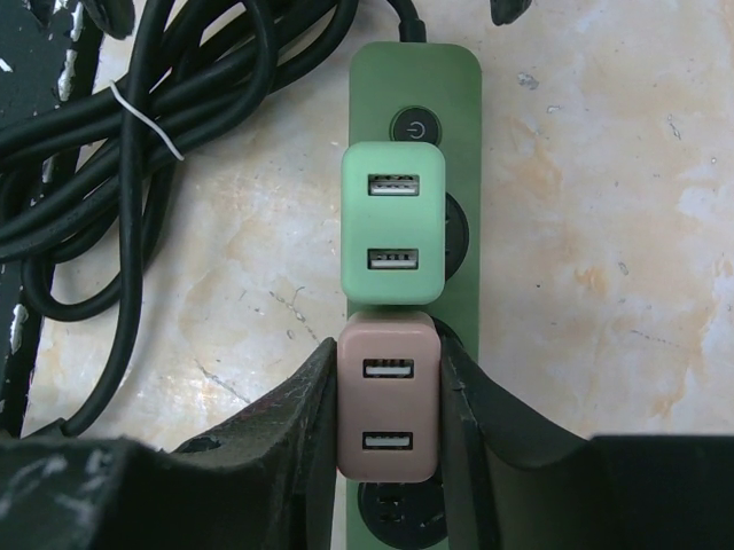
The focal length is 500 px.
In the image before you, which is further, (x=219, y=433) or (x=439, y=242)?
(x=439, y=242)

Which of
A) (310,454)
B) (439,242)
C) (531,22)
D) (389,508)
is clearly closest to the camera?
(310,454)

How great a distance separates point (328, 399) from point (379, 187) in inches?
2.05

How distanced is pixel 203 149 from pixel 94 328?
0.081 metres

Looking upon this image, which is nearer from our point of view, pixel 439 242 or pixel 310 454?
pixel 310 454

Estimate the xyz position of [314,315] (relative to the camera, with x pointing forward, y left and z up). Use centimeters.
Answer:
(19.8, 2.0, -1.6)

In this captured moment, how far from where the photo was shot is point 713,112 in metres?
0.194

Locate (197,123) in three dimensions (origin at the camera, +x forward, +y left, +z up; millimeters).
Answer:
(175, 57, 52)

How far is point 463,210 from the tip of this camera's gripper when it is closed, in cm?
5.4

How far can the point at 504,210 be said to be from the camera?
0.642 feet

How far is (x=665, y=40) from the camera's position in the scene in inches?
7.62

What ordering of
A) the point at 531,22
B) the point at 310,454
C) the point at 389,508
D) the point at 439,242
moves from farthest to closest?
the point at 531,22 > the point at 389,508 > the point at 439,242 > the point at 310,454

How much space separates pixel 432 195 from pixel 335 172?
0.086 m

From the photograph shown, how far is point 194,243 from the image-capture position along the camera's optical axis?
19.8 centimetres

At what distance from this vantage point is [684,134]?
194 mm

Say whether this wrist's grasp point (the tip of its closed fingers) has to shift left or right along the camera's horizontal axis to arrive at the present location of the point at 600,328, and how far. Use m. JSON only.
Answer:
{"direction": "right", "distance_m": 0.087}

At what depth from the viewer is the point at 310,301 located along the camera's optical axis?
19.7 centimetres

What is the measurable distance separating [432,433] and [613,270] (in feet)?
0.396

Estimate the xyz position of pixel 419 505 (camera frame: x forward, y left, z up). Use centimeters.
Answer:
(16.7, -1.8, -7.9)

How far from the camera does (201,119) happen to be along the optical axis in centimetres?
17.4

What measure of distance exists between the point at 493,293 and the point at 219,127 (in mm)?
118

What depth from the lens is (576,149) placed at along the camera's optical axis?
19.5 centimetres

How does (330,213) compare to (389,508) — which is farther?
(330,213)

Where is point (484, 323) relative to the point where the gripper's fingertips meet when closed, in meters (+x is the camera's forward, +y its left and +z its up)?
(0.048, -0.039, 0.002)

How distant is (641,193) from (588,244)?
3.1cm

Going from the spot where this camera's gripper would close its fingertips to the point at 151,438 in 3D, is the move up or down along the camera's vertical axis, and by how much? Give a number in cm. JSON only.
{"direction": "down", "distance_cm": 4.2}

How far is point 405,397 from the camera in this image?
0.119m
